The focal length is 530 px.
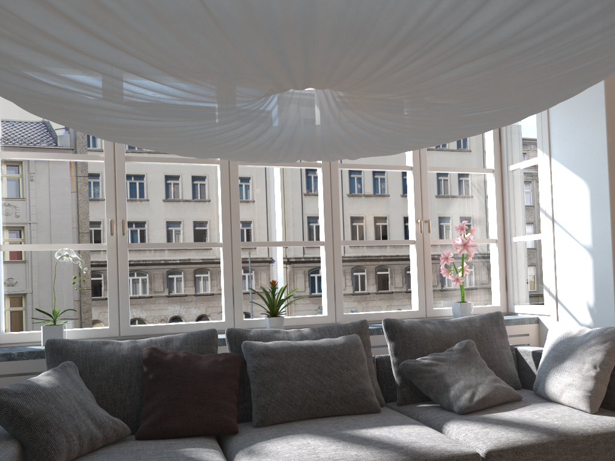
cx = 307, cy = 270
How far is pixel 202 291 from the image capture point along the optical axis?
57123mm

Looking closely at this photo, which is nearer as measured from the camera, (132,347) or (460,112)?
(460,112)

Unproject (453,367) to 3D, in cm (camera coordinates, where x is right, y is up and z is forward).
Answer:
(78, -52, 285)

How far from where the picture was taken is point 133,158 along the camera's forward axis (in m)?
3.24

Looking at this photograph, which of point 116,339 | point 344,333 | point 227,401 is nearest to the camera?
point 227,401

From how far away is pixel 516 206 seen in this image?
2950 centimetres

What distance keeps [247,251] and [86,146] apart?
20.0 meters

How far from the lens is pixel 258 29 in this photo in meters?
0.71

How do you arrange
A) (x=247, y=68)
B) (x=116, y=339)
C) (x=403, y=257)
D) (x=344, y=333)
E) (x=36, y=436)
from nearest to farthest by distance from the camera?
(x=247, y=68) → (x=36, y=436) → (x=344, y=333) → (x=116, y=339) → (x=403, y=257)

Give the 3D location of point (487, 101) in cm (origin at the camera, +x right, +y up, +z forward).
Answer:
(35, 33, 102)

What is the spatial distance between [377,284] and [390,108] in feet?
171

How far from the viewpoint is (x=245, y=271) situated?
57049 mm

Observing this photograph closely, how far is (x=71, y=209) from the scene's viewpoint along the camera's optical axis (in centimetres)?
5563

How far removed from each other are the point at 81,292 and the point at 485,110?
59514mm

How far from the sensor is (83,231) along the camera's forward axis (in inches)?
2197

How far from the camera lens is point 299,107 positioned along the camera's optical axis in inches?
46.5

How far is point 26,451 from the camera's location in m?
2.12

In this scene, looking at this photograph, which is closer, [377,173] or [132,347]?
[132,347]

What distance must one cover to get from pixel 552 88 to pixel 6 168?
62.8 meters

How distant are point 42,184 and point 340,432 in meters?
60.4

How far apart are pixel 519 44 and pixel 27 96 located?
2.88ft

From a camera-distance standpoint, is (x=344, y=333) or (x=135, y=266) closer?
(x=344, y=333)

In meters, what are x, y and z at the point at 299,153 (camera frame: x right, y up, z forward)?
(-0.02, 0.30, 1.37)
